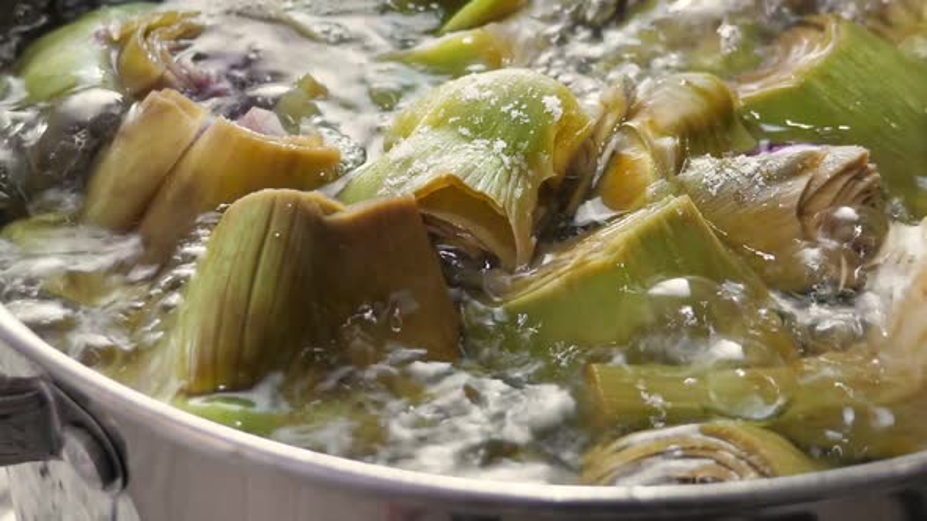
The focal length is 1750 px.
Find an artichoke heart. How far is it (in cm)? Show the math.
Pixel: (638, 291)
Opposite edges: (465, 309), (764, 287)
Size in pixels = √((764 - 465)² + (309 - 287)²) = 300 px
Physical size ≈ 6.3 cm
Distance = focal length · physical size / size in pixels = 1750 · 6.3 / 300 = 36.8 cm
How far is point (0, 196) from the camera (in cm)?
41.5
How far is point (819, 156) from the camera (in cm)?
39.9
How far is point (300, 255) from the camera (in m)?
0.358
